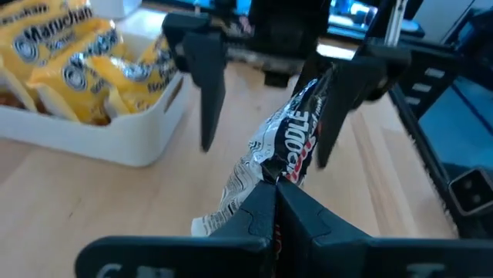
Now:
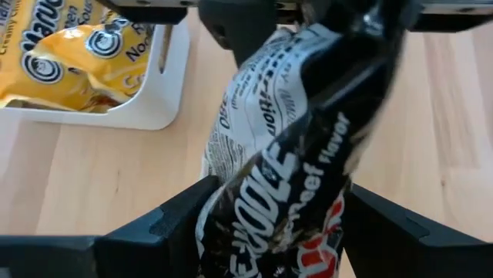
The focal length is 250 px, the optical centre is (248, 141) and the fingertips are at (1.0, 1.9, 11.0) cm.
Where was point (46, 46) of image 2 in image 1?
[93, 61]
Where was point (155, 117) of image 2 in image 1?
[142, 149]
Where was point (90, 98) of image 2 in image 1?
[93, 118]
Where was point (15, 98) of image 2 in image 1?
[45, 86]
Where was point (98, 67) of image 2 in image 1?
[123, 85]
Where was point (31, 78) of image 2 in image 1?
[63, 80]
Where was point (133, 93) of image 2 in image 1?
[141, 112]
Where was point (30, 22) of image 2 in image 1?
[83, 50]
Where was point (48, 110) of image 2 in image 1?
[50, 116]
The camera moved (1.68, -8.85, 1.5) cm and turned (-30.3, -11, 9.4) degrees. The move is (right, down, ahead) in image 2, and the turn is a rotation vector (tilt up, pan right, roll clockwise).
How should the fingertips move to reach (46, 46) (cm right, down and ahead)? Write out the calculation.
Same point in image 1: (93, 61)
Lens distortion: small
Corrected for the turn = (93, 61) rotated by (30.3, 11, -9.4) degrees = (89, -76)
Parallax in y = -76 - 46 = -122 px
Pixels from centre = -76 - 141 = -217 px
Depth = (focal length * move down - pixels from centre * move ahead) / parallax = (250 * (-8.85) - (-217) * 1.5) / (-122) = (-2212.5 - (-325.5)) / (-122) = -1887 / (-122) = 15.5 cm
Right of the camera: about -12.7 cm
Down from the camera: about -5.9 cm
From the fingertips = (right, down, depth) - fingertips = (-12.7, -5.9, 15.5) - (1.0, 1.9, 11.0) = (-13.7, -7.8, 4.5) cm
Would closing now pinch that exact spot? no
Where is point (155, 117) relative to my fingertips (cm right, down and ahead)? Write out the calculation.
Same point in image 1: (142, 149)
Lens distortion: small
Corrected for the turn = (142, 149) rotated by (30.3, 11, -9.4) degrees = (179, 25)
Parallax in y = 25 - 117 = -92 px
Pixels from centre = 25 - 141 = -116 px
Depth = (focal length * move down - pixels from centre * move ahead) / parallax = (250 * (-8.85) - (-116) * 1.5) / (-92) = (-2212.5 - (-174)) / (-92) = -2038.5 / (-92) = 22.2 cm
Right of the camera = (x - centre x) * depth / focal length = (155 - 248) * 22.2 / 250 = -8.3 cm
Down from the camera = (y - centre y) * depth / focal length = (117 - 141) * 22.2 / 250 = -2.1 cm
From the fingertips = (right, down, depth) - fingertips = (-8.3, -2.1, 22.2) - (1.0, 1.9, 11.0) = (-9.3, -4.0, 11.2) cm
Would closing now pinch that exact spot? no
